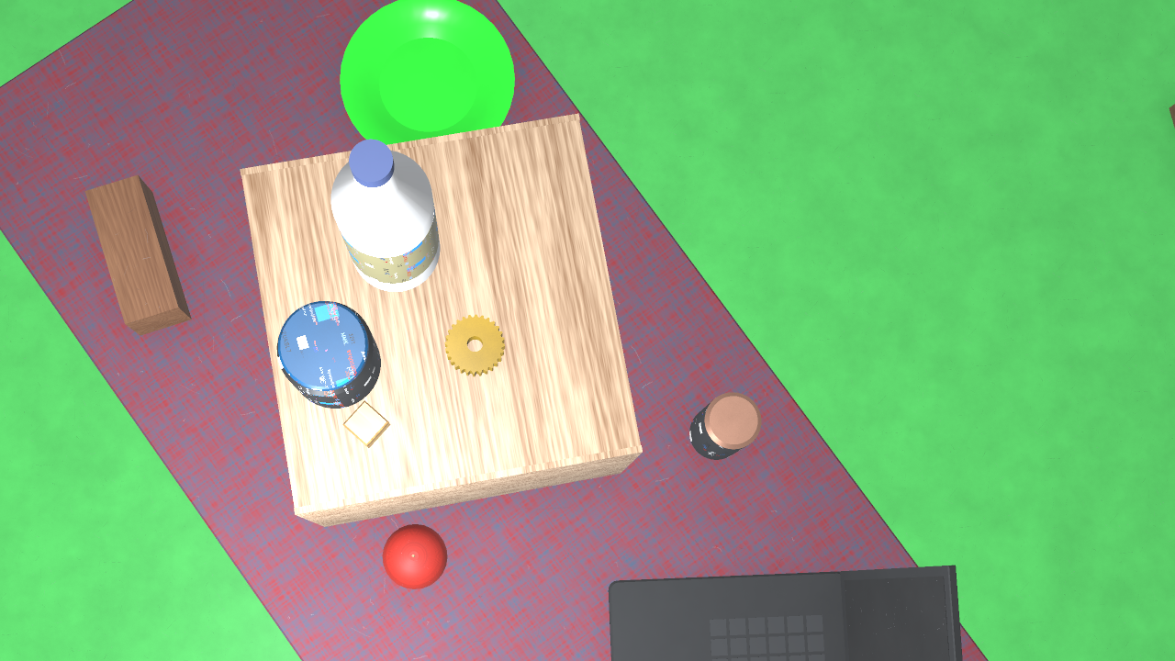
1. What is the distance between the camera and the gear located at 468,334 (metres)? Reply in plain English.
I'd say 1.45 m.
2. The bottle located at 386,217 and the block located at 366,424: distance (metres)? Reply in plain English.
Straight line: 0.24 m.
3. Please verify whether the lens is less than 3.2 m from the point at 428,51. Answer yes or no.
yes
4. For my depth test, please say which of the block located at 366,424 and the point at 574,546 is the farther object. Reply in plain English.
The farther one is the point at 574,546.
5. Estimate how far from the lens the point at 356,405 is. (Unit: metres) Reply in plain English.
I'd estimate 1.45 m.
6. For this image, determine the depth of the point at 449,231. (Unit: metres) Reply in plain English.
It's roughly 1.48 m from the lens.
